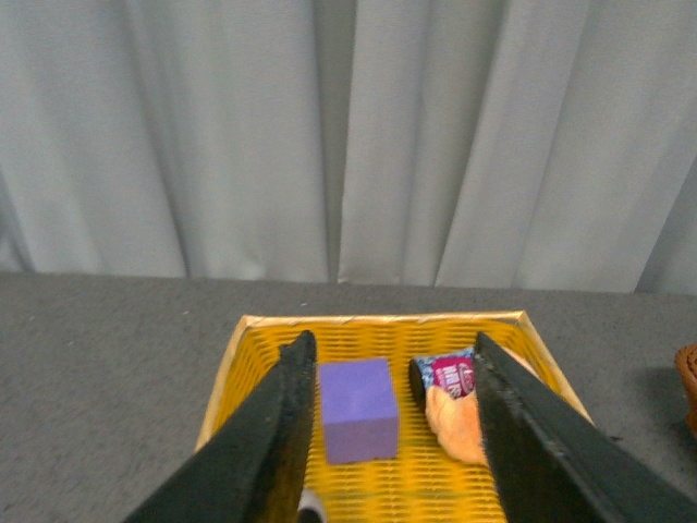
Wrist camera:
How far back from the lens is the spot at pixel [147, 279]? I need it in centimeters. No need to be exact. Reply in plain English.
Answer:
Roughly 56 centimetres from the viewpoint.
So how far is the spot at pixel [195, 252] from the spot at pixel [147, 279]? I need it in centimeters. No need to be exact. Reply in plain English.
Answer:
About 7 centimetres.
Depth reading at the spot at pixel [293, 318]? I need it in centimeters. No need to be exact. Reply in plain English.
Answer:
42 centimetres, roughly.
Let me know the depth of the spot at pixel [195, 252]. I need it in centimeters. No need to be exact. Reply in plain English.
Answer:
56 centimetres from the camera.
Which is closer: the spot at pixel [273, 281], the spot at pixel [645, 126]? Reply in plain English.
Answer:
The spot at pixel [645, 126] is closest.
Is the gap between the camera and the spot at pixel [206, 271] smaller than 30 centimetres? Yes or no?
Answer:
No.
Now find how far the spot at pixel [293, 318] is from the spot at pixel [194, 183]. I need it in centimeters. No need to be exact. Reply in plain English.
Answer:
Looks like 21 centimetres.
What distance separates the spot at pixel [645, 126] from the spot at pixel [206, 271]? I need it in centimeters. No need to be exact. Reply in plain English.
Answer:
About 52 centimetres apart.
